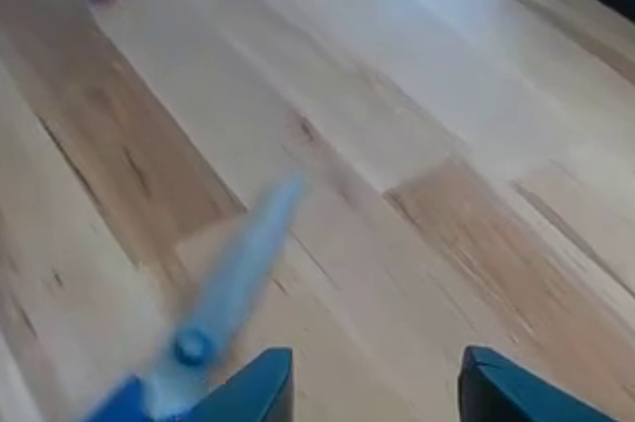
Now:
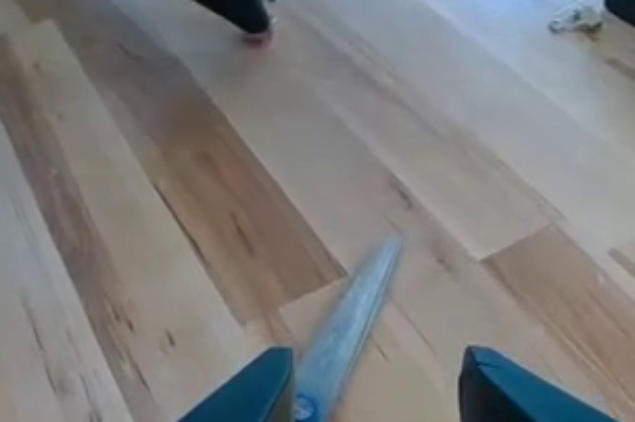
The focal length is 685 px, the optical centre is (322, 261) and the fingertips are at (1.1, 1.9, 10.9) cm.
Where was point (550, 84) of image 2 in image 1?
[460, 20]
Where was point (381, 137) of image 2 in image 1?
[284, 71]
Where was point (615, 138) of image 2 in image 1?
[521, 73]
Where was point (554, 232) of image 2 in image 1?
[458, 164]
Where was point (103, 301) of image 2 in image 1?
out of view
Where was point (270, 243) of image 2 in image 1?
[165, 180]
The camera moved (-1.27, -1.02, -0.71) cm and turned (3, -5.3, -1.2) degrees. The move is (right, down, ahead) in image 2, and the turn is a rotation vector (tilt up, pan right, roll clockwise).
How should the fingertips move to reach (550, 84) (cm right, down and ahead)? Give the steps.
In image 1: (460, 20)
Lens distortion: small
Corrected for the turn = (460, 20) rotated by (-3, 5.3, 1.2) degrees = (529, 58)
Disparity in y = 58 - 84 = -26 px
Pixels from centre = 58 - 261 = -203 px
Depth = (focal length · move down - pixels from centre · move ahead) / disparity = (685 · (-1.02) - (-203) · (-0.71)) / (-26) = (-698.7 - 144.13) / (-26) = -842.83 / (-26) = 32.4 cm
Right of the camera = (x - centre x) · depth / focal length = (550 - 322) · 32.4 / 685 = 10.8 cm
Down from the camera = (y - centre y) · depth / focal length = (84 - 261) · 32.4 / 685 = -8.4 cm
Offset = (right, down, depth) - fingertips = (10.8, -8.4, 32.4) - (1.1, 1.9, 10.9) = (9.7, -10.3, 21.5) cm
Between the fingers? no
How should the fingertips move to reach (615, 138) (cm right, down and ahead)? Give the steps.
In image 1: (521, 73)
Lens distortion: small
Corrected for the turn = (521, 73) rotated by (-3, 5.3, 1.2) degrees = (592, 111)
Disparity in y = 111 - 138 = -27 px
Pixels from centre = 111 - 261 = -150 px
Depth = (focal length · move down - pixels from centre · move ahead) / disparity = (685 · (-1.02) - (-150) · (-0.71)) / (-27) = (-698.7 - 106.5) / (-27) = -805.2 / (-27) = 29.8 cm
Right of the camera = (x - centre x) · depth / focal length = (615 - 322) · 29.8 / 685 = 12.7 cm
Down from the camera = (y - centre y) · depth / focal length = (138 - 261) · 29.8 / 685 = -5.4 cm
Offset = (right, down, depth) - fingertips = (12.7, -5.4, 29.8) - (1.1, 1.9, 10.9) = (11.6, -7.3, 18.9) cm
Between the fingers? no
